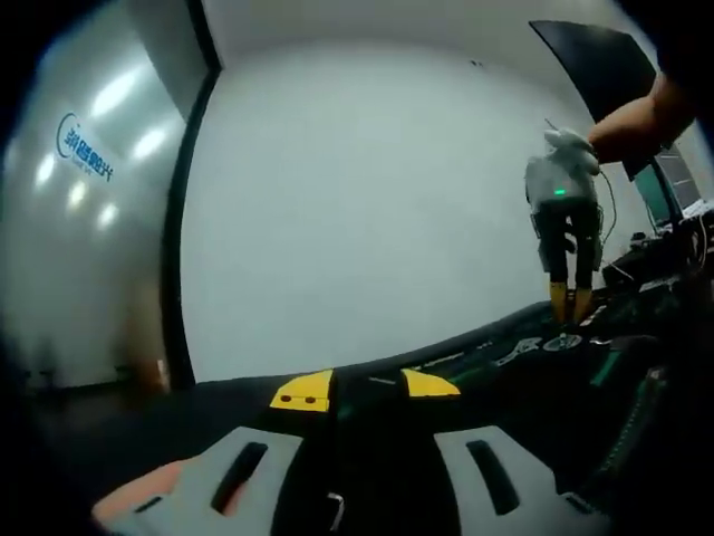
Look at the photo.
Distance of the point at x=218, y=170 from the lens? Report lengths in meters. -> 0.682 meters
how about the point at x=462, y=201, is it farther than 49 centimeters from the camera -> yes
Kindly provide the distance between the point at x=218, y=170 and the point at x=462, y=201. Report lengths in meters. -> 0.881 meters
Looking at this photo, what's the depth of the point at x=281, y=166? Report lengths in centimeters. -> 70.8 centimeters
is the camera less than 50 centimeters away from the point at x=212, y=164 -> no
